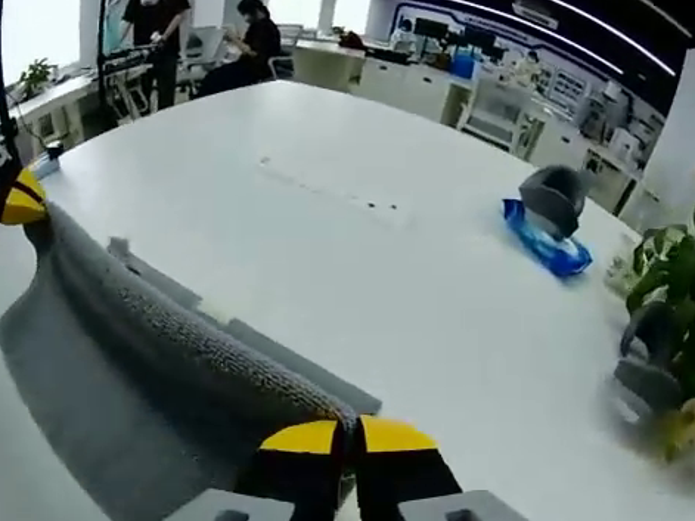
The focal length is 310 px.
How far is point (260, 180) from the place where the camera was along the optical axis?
0.43 metres

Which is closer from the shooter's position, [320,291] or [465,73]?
[320,291]

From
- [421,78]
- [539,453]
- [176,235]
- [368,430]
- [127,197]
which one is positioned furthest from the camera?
[421,78]

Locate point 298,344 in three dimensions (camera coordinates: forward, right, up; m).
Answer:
(0.248, -0.040, -0.069)

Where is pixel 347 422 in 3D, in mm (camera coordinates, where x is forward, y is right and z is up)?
(109, 0, -62)

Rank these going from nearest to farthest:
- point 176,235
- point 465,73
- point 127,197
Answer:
point 176,235, point 127,197, point 465,73

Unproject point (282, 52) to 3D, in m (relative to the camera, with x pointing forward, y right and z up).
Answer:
(2.314, -0.562, 1.883)

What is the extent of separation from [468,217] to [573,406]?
309 mm

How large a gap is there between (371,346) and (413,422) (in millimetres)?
76

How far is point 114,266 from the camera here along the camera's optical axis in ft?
0.54

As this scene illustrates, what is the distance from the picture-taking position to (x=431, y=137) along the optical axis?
72.1 cm

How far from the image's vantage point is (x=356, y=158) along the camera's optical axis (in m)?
0.54

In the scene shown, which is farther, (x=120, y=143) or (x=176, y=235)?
(x=120, y=143)

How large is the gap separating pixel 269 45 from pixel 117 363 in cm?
280.0

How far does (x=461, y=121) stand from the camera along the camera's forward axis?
2.23 metres

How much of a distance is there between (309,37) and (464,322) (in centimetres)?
528.4

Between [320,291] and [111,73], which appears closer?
[320,291]

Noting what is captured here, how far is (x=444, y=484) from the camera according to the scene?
0.06m

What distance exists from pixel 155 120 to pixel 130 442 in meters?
0.75

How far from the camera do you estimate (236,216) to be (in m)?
0.36

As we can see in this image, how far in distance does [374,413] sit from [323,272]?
153 millimetres

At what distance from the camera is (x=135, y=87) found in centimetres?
166.7

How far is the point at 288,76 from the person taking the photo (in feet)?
8.14
